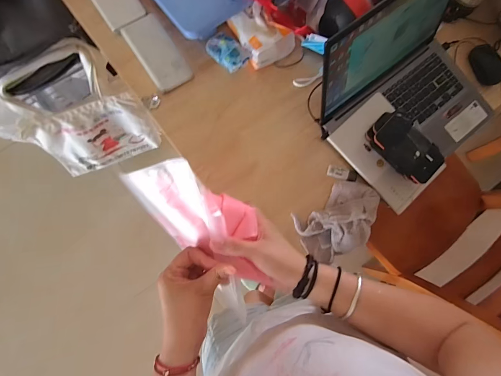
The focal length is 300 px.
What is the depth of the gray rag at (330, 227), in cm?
57.9
